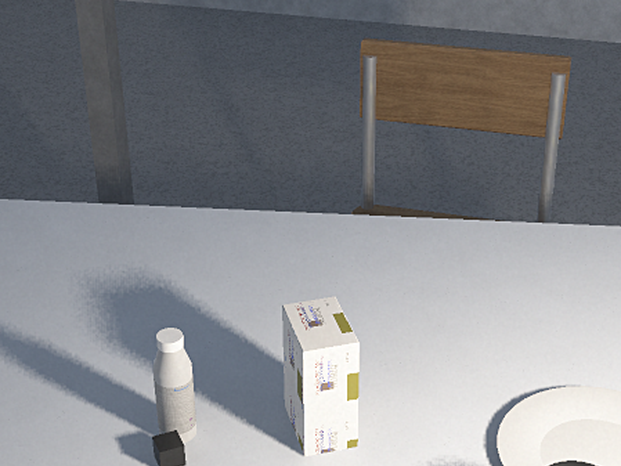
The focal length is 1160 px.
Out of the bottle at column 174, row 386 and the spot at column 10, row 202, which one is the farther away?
The spot at column 10, row 202.
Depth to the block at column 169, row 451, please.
About 4.3 feet.
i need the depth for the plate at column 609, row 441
About 4.5 feet.
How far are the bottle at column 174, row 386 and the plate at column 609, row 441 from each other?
About 1.7 feet.
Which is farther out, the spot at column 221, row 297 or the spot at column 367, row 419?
The spot at column 221, row 297.
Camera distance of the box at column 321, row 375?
About 4.2 feet.
